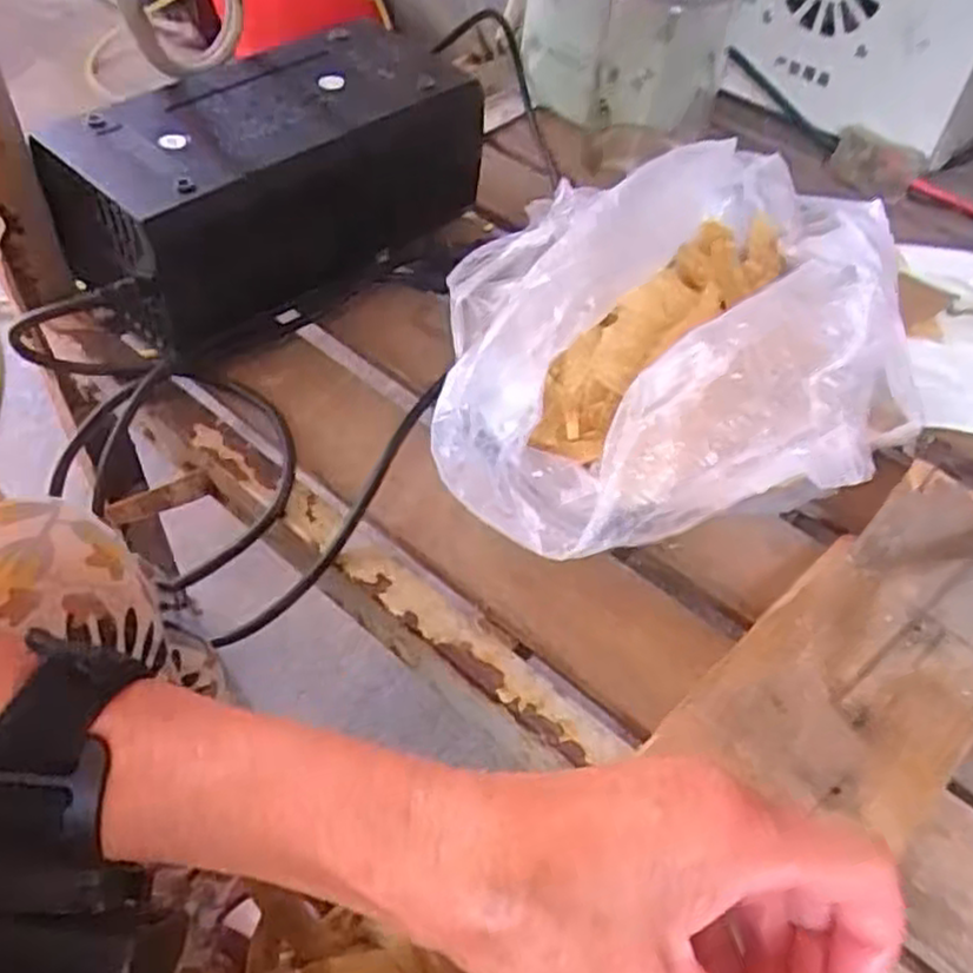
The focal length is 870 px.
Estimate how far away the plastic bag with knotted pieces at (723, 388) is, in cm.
41.4
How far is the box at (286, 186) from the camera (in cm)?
47.3
